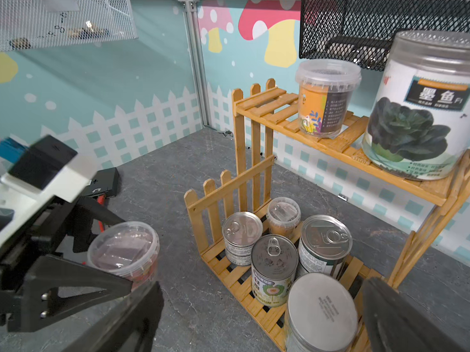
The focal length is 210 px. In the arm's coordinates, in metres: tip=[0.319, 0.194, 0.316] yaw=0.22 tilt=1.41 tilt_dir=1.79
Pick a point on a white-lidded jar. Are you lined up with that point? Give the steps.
White-lidded jar: at (321, 316)
Spot straight below the gripper: below the picture
Gap right in the picture ≈ 0.078 m
Gap up in the picture ≈ 0.072 m
Picture right, in the arm's axes = (cos(yaw), sin(yaw)) = (cos(0.22), sin(0.22)) = (0.976, 0.218)
Picture up, in the arm's axes = (-sin(yaw), cos(yaw)) = (-0.218, 0.976)
Move = gap right · picture right + gap up · picture up = 0.078 · (0.976, 0.218) + 0.072 · (-0.218, 0.976) = (0.060, 0.087) m
Target = tip + move = (0.319, 0.194) + (0.060, 0.087) = (0.379, 0.281) m
Length of the move = √(0.060² + 0.087²) = 0.106 m
Lined up (within 0.02 m)? 0.106 ≥ 0.02, so no
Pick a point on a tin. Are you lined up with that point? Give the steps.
Tin: at (273, 272)
Spot straight below the gripper: below the picture
Gap right in the picture ≈ 0.023 m
Gap up in the picture ≈ 0.136 m
Picture right, in the arm's axes = (cos(yaw), sin(yaw)) = (cos(0.22), sin(0.22)) = (0.976, 0.218)
Picture up, in the arm's axes = (-sin(yaw), cos(yaw)) = (-0.218, 0.976)
Move = gap right · picture right + gap up · picture up = 0.023 · (0.976, 0.218) + 0.136 · (-0.218, 0.976) = (-0.007, 0.138) m
Target = tip + move = (0.319, 0.194) + (-0.007, 0.138) = (0.312, 0.332) m
Length of the move = √((-0.007)² + 0.138²) = 0.138 m
Lined up (within 0.02 m)? 0.138 ≥ 0.02, so no
